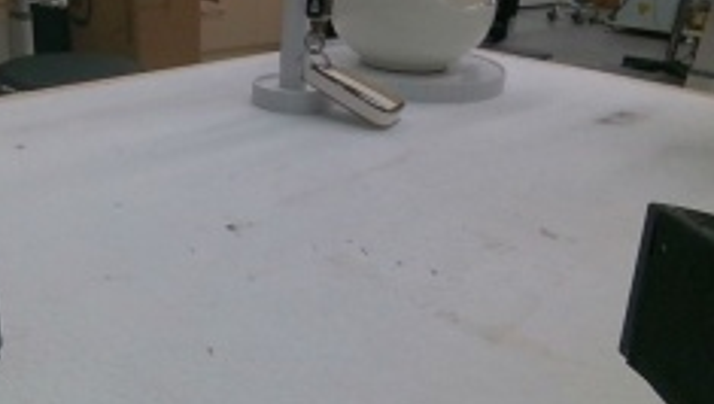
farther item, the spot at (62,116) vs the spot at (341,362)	spot at (62,116)
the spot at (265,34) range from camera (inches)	121.2
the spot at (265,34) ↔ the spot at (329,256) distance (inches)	115.9
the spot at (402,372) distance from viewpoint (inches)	8.5
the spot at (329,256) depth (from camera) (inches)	11.1
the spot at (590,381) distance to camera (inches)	8.9
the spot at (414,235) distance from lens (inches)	12.3
